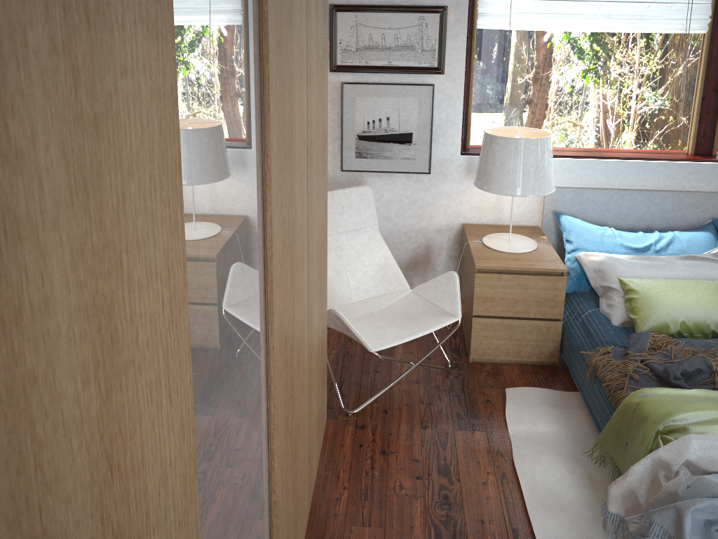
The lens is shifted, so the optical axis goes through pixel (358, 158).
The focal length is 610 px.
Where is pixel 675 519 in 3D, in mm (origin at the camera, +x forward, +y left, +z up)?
(1654, -856, -976)

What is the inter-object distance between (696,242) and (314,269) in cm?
235

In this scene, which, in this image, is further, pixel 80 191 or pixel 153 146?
pixel 153 146

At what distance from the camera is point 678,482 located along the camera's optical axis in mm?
1773

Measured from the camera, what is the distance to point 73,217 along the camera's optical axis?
0.43m

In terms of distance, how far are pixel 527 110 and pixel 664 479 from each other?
6.75ft

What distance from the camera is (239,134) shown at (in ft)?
3.06

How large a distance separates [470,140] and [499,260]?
0.83 m

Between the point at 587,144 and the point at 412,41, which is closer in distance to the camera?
the point at 412,41

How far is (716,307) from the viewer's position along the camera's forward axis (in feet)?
8.71

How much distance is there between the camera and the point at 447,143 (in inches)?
134

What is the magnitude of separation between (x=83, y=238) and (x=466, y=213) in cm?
316

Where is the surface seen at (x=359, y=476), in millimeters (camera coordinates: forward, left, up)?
(2255, -1, -1170)

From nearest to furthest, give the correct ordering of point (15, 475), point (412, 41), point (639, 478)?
point (15, 475)
point (639, 478)
point (412, 41)

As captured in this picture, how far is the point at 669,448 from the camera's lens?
1.86m

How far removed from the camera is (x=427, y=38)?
325cm

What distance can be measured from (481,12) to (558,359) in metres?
1.83

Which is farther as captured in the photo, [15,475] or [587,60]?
[587,60]

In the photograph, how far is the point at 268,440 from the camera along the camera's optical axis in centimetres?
122

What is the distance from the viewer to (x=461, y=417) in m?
2.60

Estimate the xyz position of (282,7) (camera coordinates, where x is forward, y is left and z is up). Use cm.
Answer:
(117, 15, 29)

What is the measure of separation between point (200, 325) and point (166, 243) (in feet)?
0.67

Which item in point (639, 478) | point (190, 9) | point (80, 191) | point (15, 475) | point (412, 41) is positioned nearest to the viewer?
point (15, 475)
